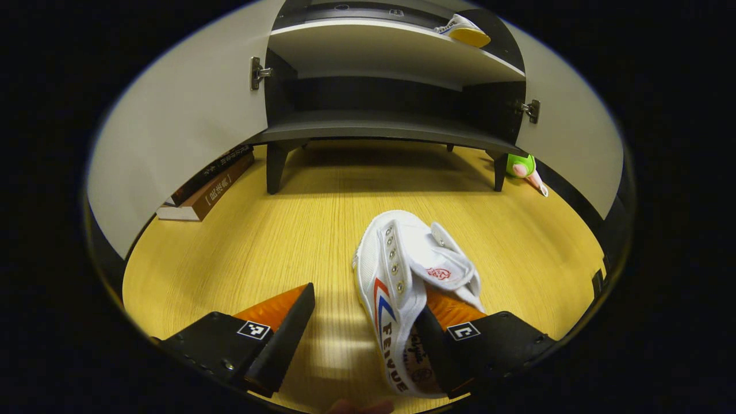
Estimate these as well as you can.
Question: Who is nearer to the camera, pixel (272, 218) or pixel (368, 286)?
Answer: Pixel (368, 286)

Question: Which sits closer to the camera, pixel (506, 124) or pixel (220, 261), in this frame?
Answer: Pixel (220, 261)

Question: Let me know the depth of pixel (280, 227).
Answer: 23.5 cm

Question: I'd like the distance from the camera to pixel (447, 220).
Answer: 24.4 cm

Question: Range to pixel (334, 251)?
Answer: 20.6 cm

